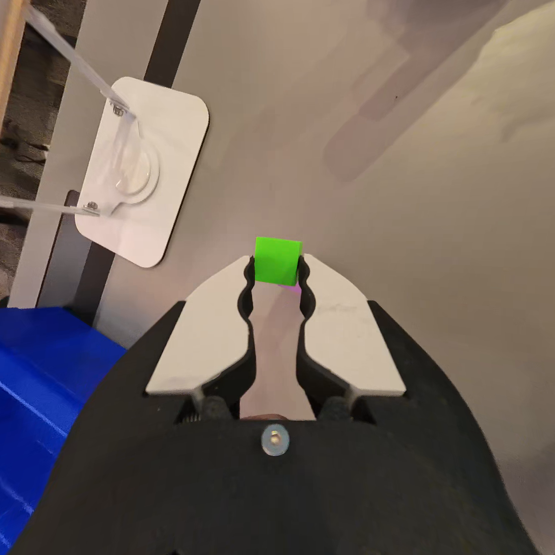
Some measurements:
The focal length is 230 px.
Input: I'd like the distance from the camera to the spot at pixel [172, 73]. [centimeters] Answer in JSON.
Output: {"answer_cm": 29.8}
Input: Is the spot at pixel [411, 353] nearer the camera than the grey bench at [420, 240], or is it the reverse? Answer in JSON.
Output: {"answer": "spot at pixel [411, 353]"}
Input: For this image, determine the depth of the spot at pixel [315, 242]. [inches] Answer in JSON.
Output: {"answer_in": 10.2}
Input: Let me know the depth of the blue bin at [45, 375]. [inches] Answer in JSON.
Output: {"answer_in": 9.2}
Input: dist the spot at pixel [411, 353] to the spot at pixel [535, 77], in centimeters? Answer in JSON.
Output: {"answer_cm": 30.0}
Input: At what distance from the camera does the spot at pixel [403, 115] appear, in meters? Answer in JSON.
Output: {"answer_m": 0.231}
